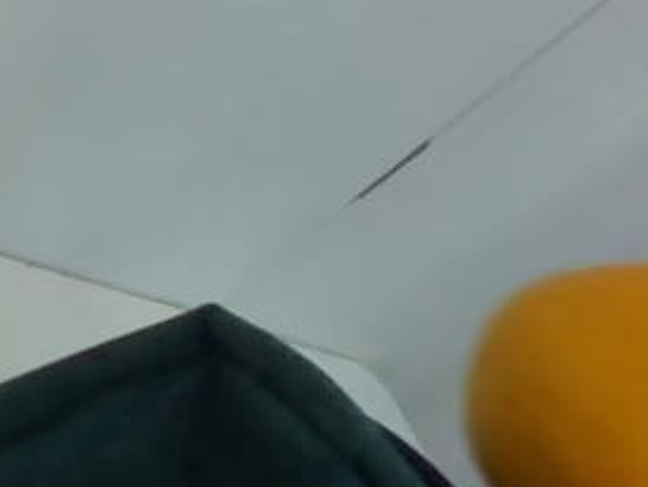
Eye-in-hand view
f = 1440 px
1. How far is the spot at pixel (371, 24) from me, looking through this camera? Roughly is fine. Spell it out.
Sixty centimetres
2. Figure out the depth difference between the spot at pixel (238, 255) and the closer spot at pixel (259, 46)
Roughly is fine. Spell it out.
Fourteen centimetres
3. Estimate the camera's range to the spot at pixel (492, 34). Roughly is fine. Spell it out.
Sixty-six centimetres
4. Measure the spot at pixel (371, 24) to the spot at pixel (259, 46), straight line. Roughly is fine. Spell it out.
Five centimetres
